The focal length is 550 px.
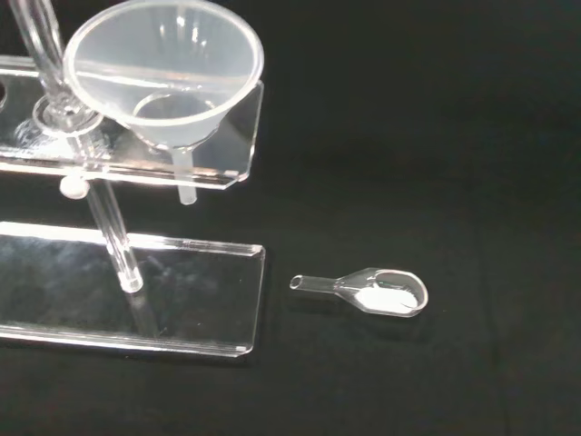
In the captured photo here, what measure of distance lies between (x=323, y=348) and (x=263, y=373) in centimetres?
4.8

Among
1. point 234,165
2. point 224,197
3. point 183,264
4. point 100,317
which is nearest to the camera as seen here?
point 234,165

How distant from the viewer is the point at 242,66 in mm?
278

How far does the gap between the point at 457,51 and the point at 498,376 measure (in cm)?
39.5

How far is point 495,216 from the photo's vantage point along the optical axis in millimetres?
499

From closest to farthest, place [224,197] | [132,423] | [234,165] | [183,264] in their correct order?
[234,165], [132,423], [183,264], [224,197]

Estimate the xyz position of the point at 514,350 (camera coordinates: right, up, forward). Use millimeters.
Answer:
(166, -99, 421)

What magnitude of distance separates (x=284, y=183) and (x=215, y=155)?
0.775 feet

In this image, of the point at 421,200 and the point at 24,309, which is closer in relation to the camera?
the point at 24,309

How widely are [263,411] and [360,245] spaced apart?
0.162 metres

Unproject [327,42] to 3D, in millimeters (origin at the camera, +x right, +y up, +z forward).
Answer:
(40, 206, 648)

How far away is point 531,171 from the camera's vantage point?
53.6 cm

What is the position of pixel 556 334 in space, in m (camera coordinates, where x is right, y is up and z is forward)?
(0.202, -0.089, 0.430)

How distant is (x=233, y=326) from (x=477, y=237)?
225 millimetres

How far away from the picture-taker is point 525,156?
0.547 meters

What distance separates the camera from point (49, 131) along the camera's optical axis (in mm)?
284

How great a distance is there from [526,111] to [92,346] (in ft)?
1.571

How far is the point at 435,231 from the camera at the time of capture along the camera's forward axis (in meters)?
0.486

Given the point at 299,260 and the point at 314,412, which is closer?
the point at 314,412

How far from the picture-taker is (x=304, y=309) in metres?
0.432

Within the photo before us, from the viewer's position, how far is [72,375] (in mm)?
391

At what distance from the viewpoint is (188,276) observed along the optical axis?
444mm
